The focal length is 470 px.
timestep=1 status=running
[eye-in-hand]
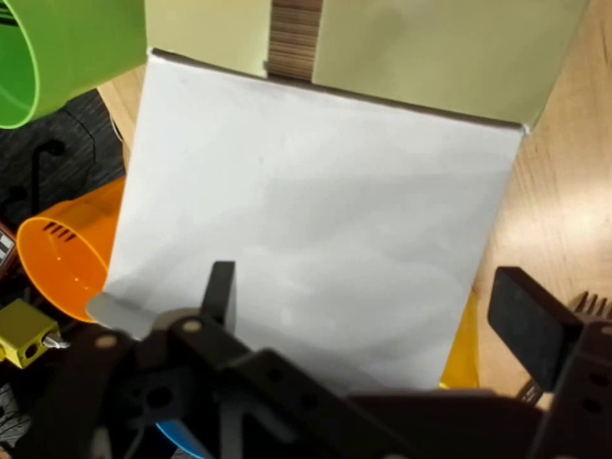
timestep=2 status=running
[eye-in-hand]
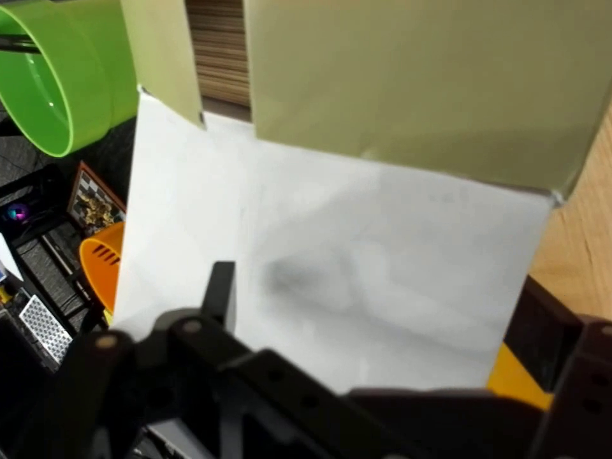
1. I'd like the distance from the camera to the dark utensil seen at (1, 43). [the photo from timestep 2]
Relative to the camera, the dark utensil seen at (1, 43) sits at a depth of 27 centimeters.
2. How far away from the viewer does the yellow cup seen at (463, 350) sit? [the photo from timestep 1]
Looking through the camera, the yellow cup seen at (463, 350) is about 30 centimeters away.
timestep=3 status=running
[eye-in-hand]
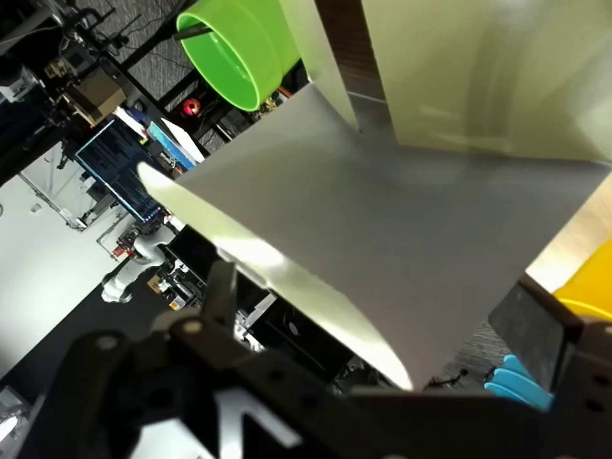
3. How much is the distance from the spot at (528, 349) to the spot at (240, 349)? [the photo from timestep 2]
The direct distance between the spot at (528, 349) and the spot at (240, 349) works out to 9 centimeters.
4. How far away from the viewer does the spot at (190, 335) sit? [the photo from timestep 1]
The spot at (190, 335) appears at a camera distance of 11 centimeters.
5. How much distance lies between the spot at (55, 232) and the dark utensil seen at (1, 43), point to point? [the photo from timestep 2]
In the real scene, the spot at (55, 232) and the dark utensil seen at (1, 43) are separated by 307 centimeters, point to point.
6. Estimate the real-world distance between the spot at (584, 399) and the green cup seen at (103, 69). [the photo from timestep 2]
The distance of the spot at (584, 399) from the green cup seen at (103, 69) is about 26 centimeters.
